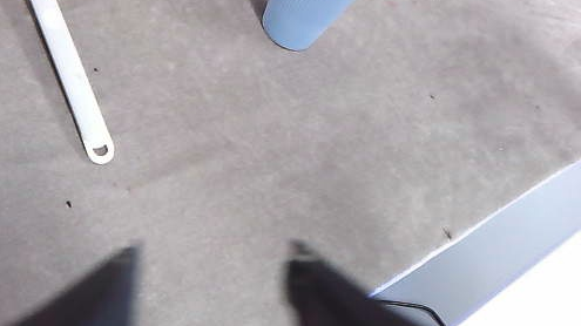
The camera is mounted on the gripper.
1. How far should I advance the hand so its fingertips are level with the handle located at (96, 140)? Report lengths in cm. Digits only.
25.2
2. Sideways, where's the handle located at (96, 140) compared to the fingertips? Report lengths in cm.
left by 8.4
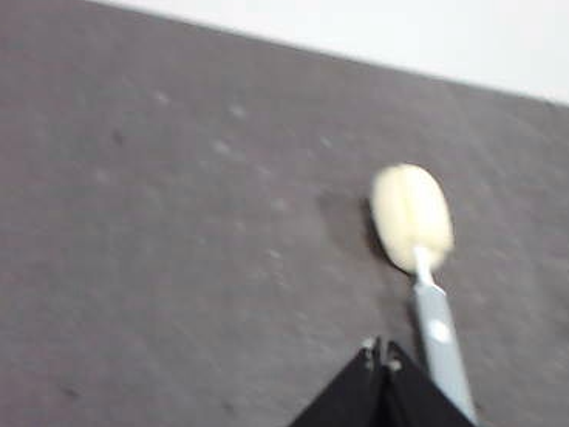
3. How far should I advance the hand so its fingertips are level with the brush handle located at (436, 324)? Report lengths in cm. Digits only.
27.0
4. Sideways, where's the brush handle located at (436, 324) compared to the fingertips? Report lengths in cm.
right by 3.2
